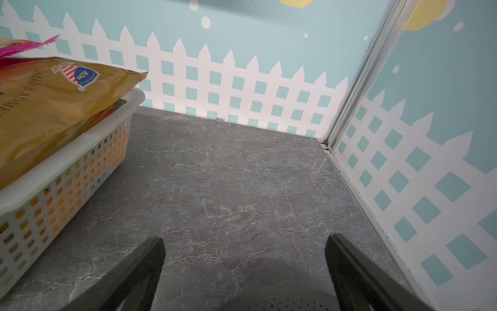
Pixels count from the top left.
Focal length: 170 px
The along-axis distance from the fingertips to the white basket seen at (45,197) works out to five centimetres.
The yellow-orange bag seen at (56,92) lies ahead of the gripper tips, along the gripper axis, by ten centimetres.
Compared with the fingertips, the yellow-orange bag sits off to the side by eighteen centimetres left.
